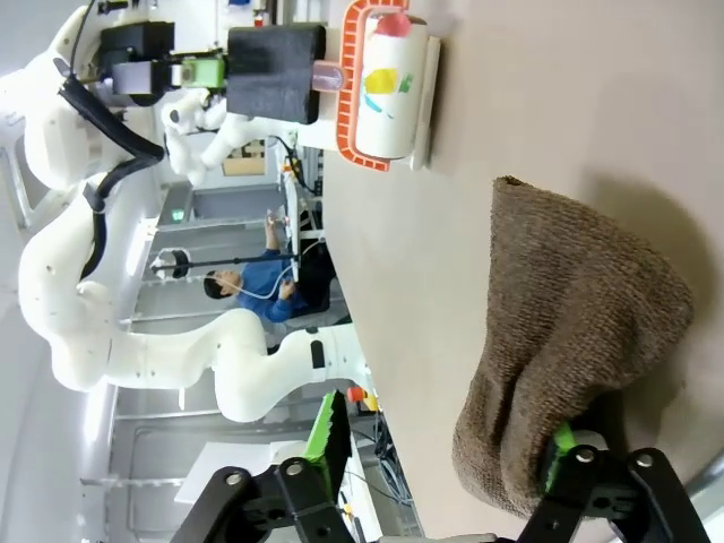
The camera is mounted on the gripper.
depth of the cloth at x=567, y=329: 0.4 ft.
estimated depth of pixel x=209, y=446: 4.3 ft.
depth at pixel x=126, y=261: 12.9 ft.
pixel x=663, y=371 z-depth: 0.4 ft.
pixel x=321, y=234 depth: 7.8 ft.
